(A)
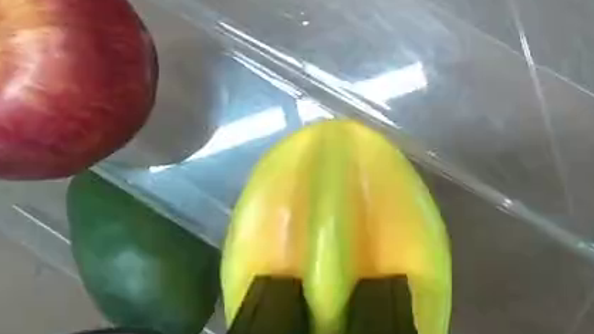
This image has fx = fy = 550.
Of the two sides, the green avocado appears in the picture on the left.
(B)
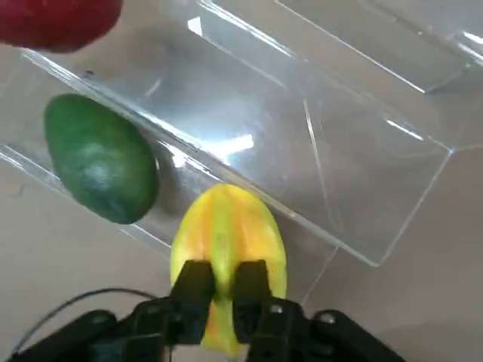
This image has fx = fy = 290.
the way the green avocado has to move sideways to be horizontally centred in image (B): right.
